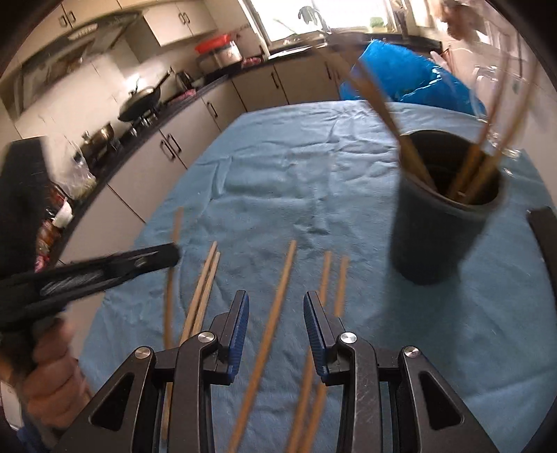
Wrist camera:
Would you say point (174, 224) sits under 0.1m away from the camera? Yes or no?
no
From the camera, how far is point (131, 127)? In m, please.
The camera is 0.94m from point (131, 127).
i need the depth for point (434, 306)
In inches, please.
Depth: 5in.
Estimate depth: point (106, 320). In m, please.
Somewhere near 0.24m.
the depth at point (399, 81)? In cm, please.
Its depth is about 45cm.
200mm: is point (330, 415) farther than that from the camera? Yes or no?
no
